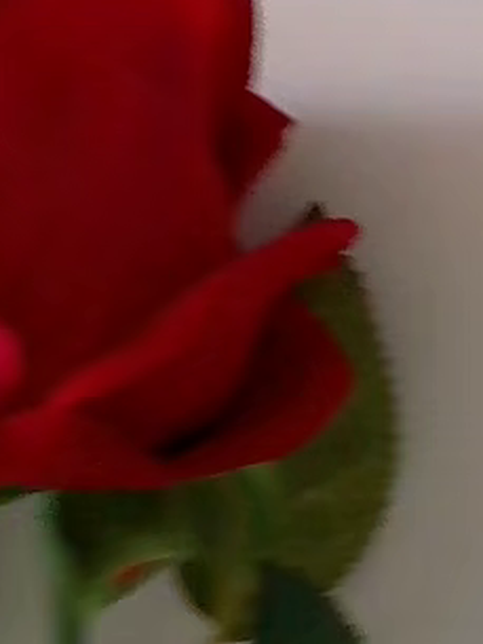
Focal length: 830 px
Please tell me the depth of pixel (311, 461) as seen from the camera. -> Around 147 mm
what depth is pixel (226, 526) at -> Around 151 mm
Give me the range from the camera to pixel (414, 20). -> Around 136 mm
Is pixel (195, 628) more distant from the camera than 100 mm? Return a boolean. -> True
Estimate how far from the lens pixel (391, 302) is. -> Around 142 mm
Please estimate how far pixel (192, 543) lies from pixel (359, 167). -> Around 72 mm
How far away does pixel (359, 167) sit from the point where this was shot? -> Around 141 mm
